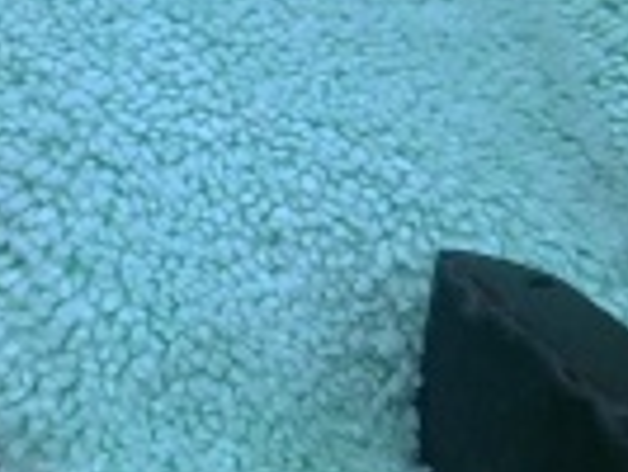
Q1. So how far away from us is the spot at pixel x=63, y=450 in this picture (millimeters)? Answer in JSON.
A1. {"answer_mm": 82}

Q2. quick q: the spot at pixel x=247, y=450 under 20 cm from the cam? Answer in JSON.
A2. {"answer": true}

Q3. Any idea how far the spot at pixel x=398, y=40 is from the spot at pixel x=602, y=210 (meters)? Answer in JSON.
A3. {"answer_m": 0.028}

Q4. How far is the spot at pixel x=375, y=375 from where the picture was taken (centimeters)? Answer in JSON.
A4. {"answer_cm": 9.7}

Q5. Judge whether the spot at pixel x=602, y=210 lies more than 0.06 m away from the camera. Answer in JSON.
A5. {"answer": true}

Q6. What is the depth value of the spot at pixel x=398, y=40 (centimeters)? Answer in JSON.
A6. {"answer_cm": 12.1}

